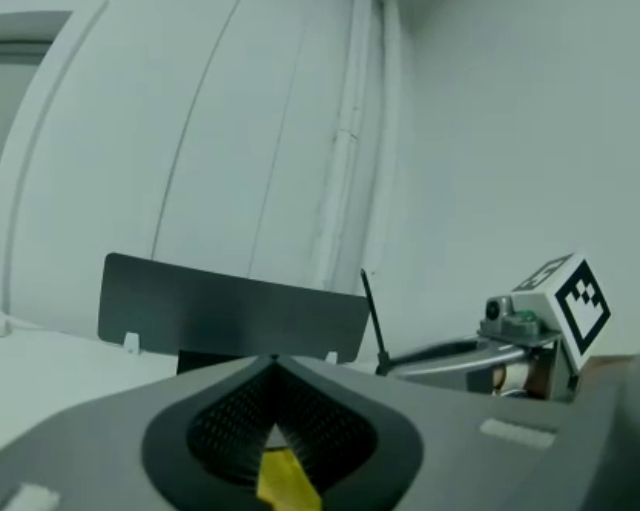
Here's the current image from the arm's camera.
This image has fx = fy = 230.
**Question:** From the viewpoint of this shot, is the point at (455, 372) under 200 millimeters away?
**Answer:** Yes

**Question:** For this image, is the point at (427, 342) less than 400 millimeters away from the camera?
**Answer:** No

**Question:** Judging by depth only, is the point at (132, 378) nearer to the viewer than the point at (484, 191)?
**Answer:** Yes

**Question:** Is distance camera to the point at (344, 75) smaller than 600 millimeters?
**Answer:** No

**Question:** Estimate the camera's range to the point at (194, 181). Roughly is fine.
**Answer:** Around 602 millimeters

